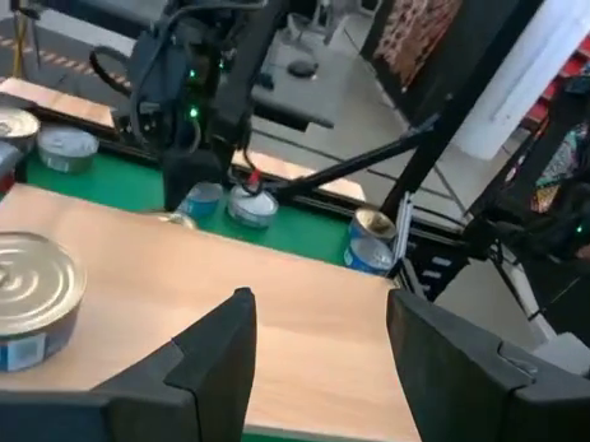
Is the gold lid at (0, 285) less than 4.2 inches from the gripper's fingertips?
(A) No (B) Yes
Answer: A
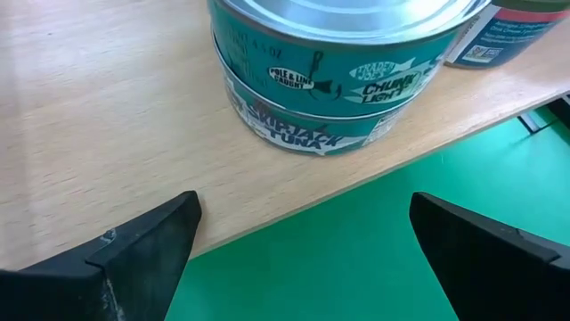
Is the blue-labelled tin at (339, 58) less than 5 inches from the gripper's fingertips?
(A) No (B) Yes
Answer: B
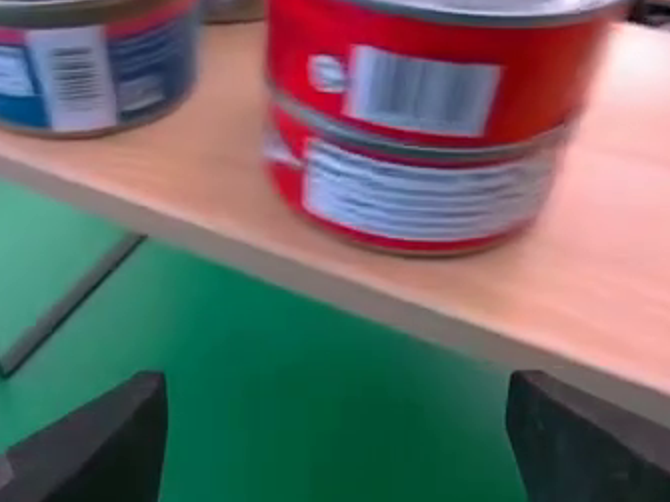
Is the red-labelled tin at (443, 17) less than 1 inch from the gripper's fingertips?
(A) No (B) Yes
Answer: A
